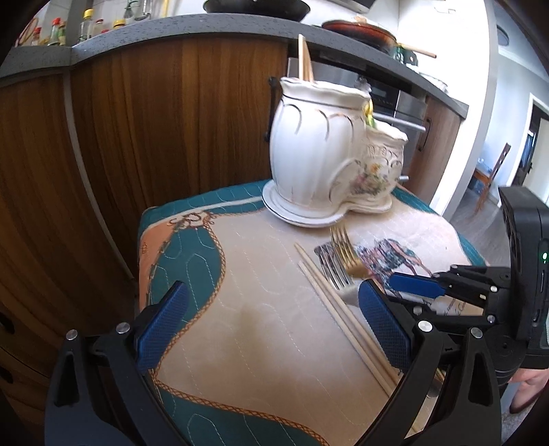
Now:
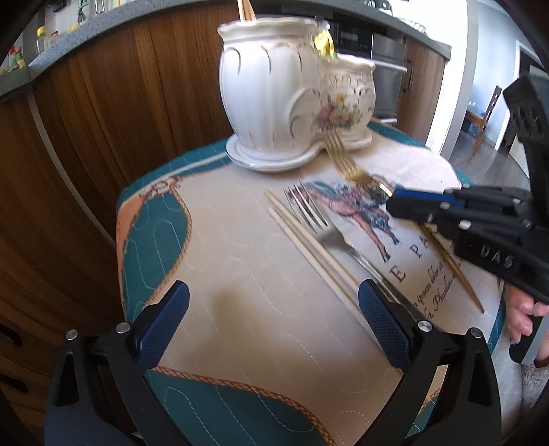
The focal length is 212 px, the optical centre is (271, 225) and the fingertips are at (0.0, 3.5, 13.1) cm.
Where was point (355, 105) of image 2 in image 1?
[385, 175]
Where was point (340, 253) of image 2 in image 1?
[357, 309]
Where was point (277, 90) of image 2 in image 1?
[328, 157]
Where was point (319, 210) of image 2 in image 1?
[343, 269]
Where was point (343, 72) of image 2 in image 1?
[381, 144]
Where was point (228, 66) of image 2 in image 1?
[285, 121]
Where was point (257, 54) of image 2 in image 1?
[317, 119]
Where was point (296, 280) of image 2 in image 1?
[320, 328]
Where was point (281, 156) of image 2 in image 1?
[314, 213]
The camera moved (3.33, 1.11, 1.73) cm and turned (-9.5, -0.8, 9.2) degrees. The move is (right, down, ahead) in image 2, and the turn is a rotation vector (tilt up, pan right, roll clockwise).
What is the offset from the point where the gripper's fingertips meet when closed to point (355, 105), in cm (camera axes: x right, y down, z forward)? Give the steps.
Match in image 1: (385, 175)
Lens distortion: large, but it has little effect on this depth
Without the rotation = (385, 175) rotated by (9.5, 0.8, -9.2) degrees = (383, 116)
Disparity in x = 383 - 355 = 28 px
Pixels from centre = 383 - 271 = 112 px
Depth = (focal length × move right - pixels from centre × move ahead) / disparity = (212 × 3.33 - 112 × 1.73) / 28 = (705.96 - 193.76) / 28 = 512.2 / 28 = 18.3 cm
Right of the camera ≈ 8.8 cm
Down from the camera ≈ -12.6 cm
Offset = (right, down, depth) - fingertips = (8.8, -12.6, 18.3) - (0.0, 3.5, 13.1) = (8.8, -16.1, 5.2) cm
Between the fingers? no
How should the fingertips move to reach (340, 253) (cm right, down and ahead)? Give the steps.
Match in image 1: (357, 309)
Lens distortion: too large to triangulate
Estimated depth ≈ 15.1 cm
Right of the camera ≈ 5.1 cm
Down from the camera ≈ 2.1 cm
Offset = (right, down, depth) - fingertips = (5.1, 2.1, 15.1) - (0.0, 3.5, 13.1) = (5.1, -1.4, 2.0) cm
Between the fingers? no
